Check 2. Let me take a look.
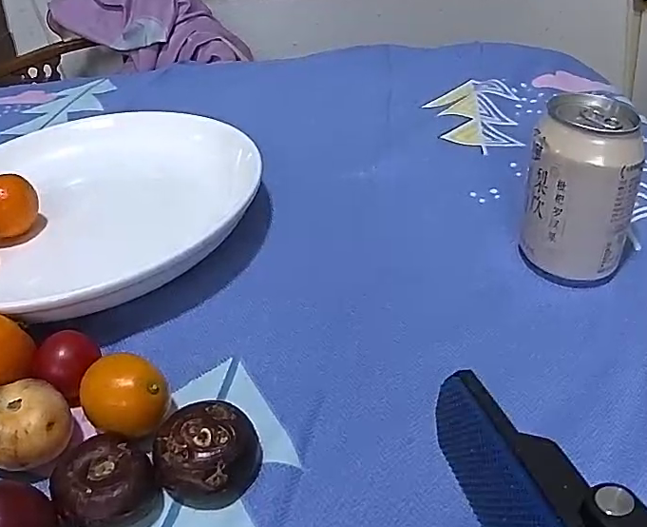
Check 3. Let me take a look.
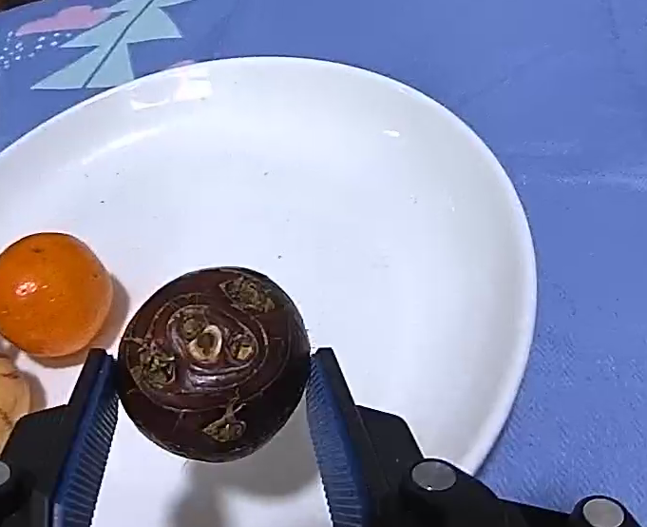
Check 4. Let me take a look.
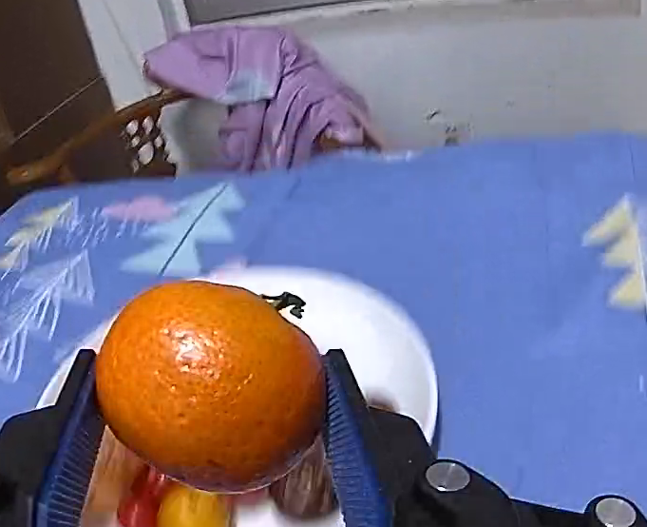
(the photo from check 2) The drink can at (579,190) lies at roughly 28 centimeters from the camera.
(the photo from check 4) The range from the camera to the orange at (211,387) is 10 centimeters.
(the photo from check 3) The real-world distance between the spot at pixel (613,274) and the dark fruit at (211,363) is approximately 17 centimeters.
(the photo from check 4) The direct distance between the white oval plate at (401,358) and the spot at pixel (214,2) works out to 135 centimeters.
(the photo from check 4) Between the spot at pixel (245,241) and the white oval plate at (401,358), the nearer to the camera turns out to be the white oval plate at (401,358).
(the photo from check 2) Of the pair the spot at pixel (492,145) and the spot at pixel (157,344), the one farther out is the spot at pixel (492,145).
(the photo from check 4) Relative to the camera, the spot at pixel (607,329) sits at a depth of 38 centimeters.
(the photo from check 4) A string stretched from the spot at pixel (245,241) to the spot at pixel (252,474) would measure 44 centimeters.
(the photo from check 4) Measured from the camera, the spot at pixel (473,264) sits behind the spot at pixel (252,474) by 36 centimeters.
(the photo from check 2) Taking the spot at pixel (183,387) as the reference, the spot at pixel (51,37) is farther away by 113 centimeters.
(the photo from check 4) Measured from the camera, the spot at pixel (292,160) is 111 centimeters away.
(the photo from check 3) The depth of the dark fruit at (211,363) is 11 centimeters.
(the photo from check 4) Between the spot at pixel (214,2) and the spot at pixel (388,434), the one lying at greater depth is the spot at pixel (214,2).
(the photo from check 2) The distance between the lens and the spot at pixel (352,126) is 48 centimeters.
